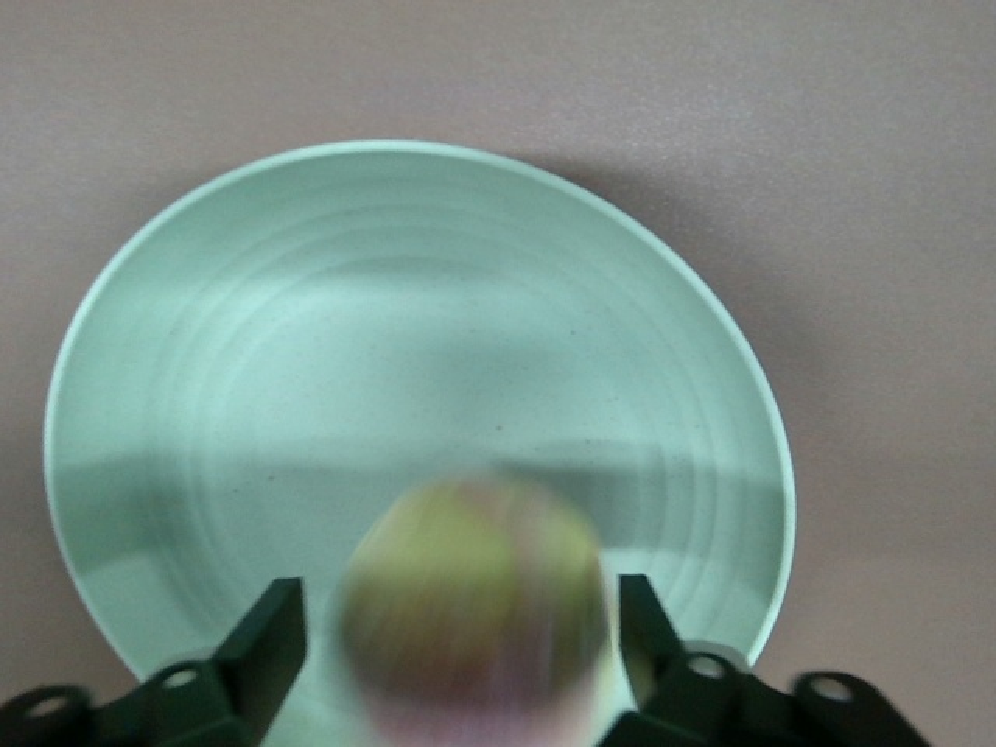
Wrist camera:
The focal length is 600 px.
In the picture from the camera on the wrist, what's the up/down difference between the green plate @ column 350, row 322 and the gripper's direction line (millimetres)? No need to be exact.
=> I'd say 73 mm up.
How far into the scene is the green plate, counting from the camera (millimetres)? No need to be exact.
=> Looks like 186 mm.
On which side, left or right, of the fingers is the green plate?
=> left
